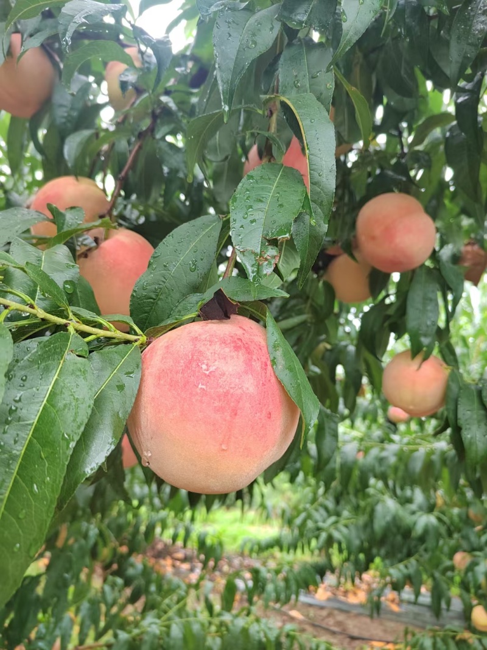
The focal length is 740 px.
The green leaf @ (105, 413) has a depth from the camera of 33.5 centimetres.
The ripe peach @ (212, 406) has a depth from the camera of 34.6 centimetres.
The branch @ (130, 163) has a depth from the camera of 61.1 centimetres.
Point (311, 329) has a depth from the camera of 73.8 centimetres.
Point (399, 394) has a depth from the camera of 74.7 centimetres.
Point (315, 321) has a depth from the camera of 73.8 centimetres.
